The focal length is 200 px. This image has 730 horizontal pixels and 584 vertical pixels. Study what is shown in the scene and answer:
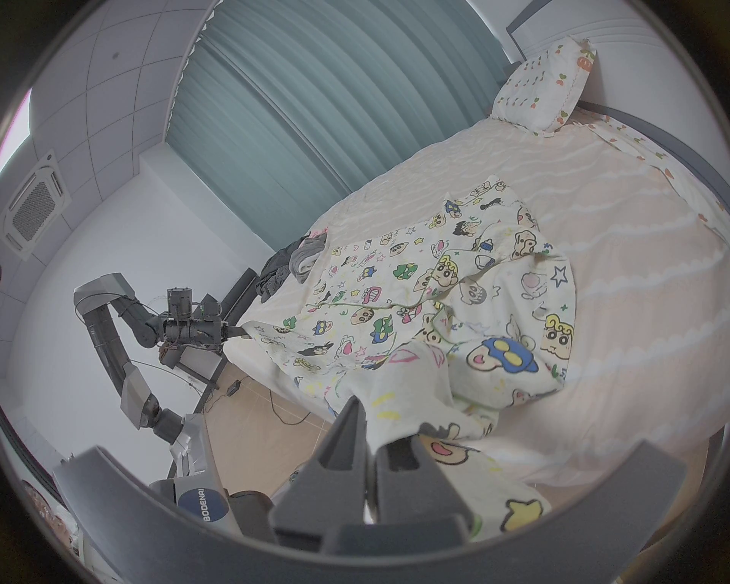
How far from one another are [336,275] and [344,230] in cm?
35.4

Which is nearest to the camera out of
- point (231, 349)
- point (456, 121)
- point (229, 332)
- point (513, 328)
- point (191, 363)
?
point (513, 328)

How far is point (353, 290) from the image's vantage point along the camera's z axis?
0.444 metres

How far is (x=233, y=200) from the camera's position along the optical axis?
2.170m

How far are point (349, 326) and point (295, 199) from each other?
2.073 m

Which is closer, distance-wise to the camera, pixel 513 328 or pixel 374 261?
pixel 513 328

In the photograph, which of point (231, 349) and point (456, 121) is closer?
point (231, 349)

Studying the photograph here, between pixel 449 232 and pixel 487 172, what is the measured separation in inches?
10.76

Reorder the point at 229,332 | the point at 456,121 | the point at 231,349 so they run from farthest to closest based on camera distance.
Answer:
the point at 456,121 → the point at 231,349 → the point at 229,332

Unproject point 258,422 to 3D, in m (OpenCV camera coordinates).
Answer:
(-0.696, 0.855, 1.046)

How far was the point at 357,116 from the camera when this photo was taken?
122.0 cm

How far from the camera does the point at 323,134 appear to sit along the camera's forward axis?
1.386m

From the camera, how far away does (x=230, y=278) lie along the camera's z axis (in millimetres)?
2346

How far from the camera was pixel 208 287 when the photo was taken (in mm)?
2143

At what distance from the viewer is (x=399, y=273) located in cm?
37.6

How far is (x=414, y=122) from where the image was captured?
115.3 cm

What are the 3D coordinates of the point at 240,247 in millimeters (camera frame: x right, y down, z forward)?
(-1737, -629, 2430)

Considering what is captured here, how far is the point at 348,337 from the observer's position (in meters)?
0.337

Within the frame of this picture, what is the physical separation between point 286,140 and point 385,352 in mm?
2058

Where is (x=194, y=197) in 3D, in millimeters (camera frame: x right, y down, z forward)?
(-2283, -1281, 1963)

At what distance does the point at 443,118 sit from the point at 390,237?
53.11 inches

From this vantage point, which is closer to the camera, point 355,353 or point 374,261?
point 355,353

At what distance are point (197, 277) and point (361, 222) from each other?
2482 millimetres
